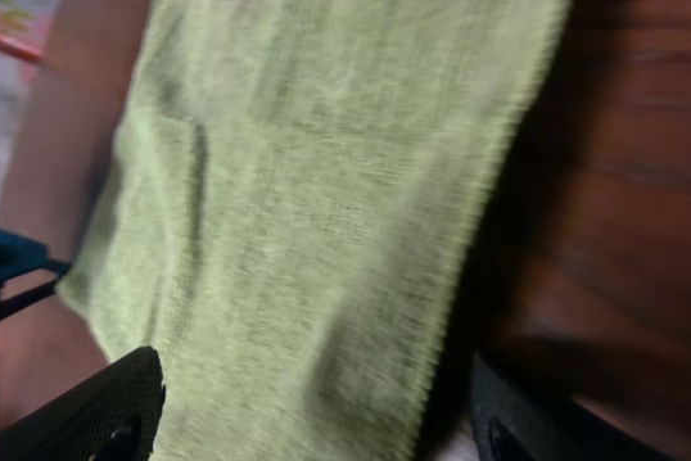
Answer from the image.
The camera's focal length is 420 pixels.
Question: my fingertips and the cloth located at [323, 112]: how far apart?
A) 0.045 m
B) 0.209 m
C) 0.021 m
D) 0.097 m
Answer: D) 0.097 m

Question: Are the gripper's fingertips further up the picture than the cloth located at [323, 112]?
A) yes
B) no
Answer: B) no

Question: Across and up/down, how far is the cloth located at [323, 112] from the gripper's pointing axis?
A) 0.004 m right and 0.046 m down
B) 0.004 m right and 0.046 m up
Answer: B) 0.004 m right and 0.046 m up

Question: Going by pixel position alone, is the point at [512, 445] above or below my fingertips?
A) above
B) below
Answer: B) below

